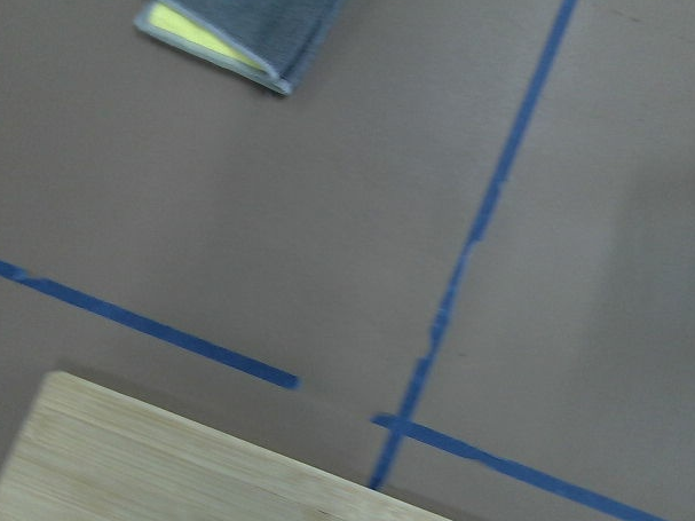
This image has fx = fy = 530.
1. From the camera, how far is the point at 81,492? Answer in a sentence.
In this image, the depth of the point at 81,492 is roughly 12.7in.
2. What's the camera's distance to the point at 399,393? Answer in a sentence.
From the look of it, the point at 399,393 is 13.6in from the camera.
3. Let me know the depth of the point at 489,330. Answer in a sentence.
From the look of it, the point at 489,330 is 13.8in from the camera.
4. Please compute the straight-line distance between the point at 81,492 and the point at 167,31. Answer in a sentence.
As the crow flies, the point at 81,492 to the point at 167,31 is 11.9in.
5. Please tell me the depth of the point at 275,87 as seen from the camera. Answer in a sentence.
From the viewpoint of this photo, the point at 275,87 is 14.2in away.
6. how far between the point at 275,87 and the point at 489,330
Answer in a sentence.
Between the point at 275,87 and the point at 489,330, the distance is 8.6in.
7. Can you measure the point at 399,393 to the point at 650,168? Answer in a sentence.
Taking depth into account, the point at 399,393 and the point at 650,168 are 9.2in apart.
